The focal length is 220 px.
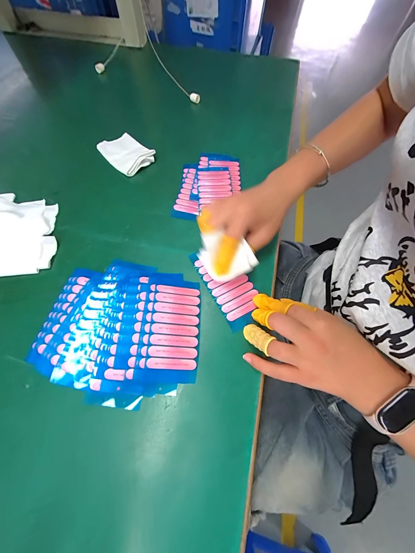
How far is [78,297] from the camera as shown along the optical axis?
264mm

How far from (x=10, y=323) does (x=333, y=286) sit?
396mm

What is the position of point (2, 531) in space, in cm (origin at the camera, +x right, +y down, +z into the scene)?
(-16.9, 21.1, 18.4)

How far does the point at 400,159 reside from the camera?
18.5 cm

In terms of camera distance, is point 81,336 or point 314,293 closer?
point 81,336

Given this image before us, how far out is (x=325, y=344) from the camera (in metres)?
0.207

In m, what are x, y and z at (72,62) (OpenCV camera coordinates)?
(-0.324, -0.516, 0.535)

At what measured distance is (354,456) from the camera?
0.310m

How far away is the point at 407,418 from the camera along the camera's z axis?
184 mm

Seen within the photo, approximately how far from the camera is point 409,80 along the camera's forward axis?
0.236 m

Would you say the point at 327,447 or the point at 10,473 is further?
the point at 327,447

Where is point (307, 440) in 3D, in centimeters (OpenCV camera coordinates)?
(13.7, 22.5, 30.5)

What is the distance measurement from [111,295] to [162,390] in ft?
0.398

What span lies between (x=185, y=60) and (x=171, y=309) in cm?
65.3

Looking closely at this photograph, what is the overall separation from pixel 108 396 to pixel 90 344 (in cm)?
5.6

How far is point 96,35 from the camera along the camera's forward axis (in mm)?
560

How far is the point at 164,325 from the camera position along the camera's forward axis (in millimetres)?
245

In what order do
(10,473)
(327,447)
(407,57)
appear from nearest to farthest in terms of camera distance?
(10,473)
(407,57)
(327,447)

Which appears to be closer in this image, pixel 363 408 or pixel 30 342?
pixel 363 408

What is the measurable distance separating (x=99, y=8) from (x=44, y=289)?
1.248 metres

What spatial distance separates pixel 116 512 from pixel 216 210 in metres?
0.312

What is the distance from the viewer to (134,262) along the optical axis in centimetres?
29.7

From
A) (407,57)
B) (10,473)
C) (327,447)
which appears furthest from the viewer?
(327,447)
